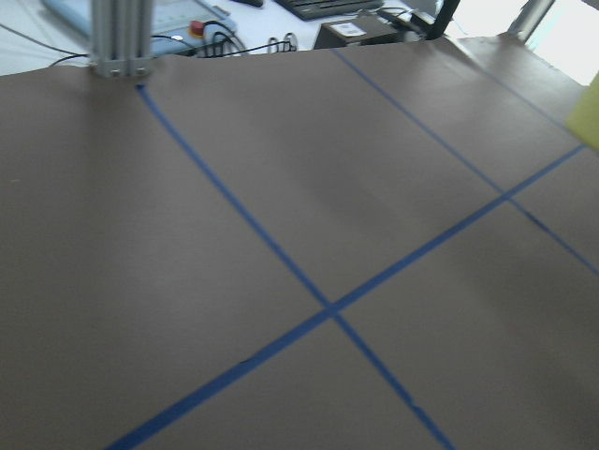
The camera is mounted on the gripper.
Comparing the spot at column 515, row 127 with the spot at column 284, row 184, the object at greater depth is the spot at column 515, row 127.
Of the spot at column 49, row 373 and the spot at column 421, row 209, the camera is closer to the spot at column 49, row 373.
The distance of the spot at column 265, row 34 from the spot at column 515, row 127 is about fifty-nine centimetres.
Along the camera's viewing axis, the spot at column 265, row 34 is one hundred four centimetres out.
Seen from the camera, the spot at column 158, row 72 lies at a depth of sixty centimetres.
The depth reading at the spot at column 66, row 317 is thirty-five centimetres.
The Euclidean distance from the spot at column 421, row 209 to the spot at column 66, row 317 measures forty-one centimetres.
